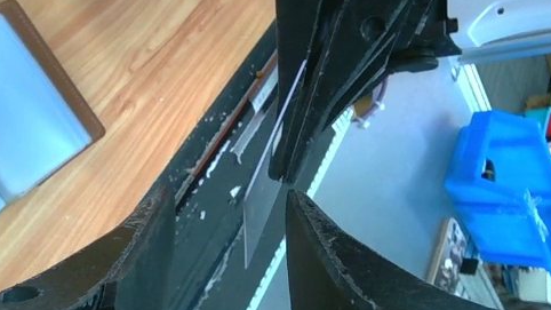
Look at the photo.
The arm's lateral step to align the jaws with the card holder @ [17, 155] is 130 millimetres to the left.
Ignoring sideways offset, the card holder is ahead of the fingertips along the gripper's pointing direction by 98 millimetres.
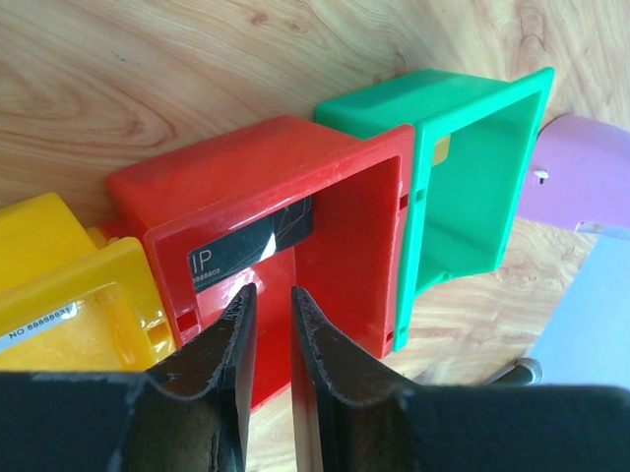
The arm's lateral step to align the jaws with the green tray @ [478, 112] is 97 millimetres to the right.
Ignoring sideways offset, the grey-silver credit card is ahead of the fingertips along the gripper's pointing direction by 50 millimetres.
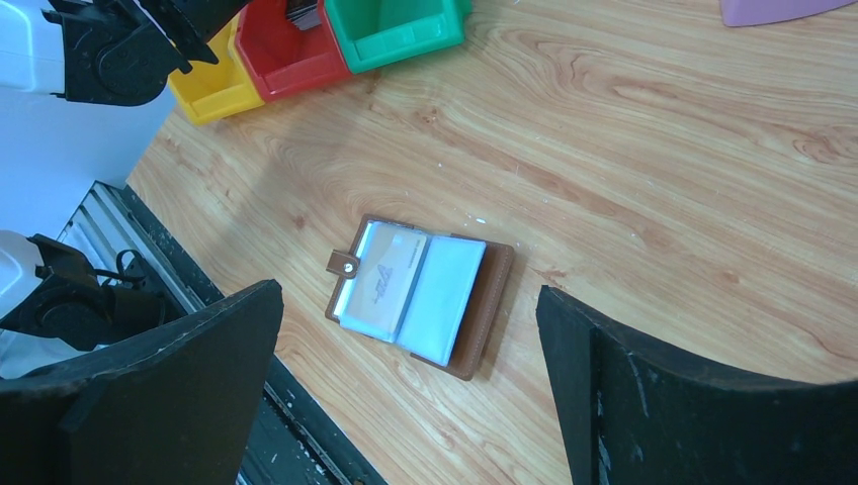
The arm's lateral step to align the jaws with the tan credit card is 23 millimetres to the left.
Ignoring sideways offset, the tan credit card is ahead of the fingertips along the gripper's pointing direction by 147 millimetres.
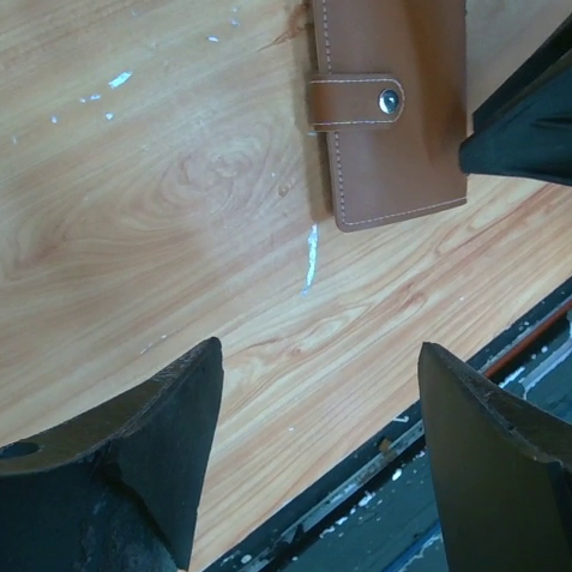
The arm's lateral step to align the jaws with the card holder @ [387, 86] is 27 millimetres to the right.
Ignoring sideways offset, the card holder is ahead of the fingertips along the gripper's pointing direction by 123 millimetres.
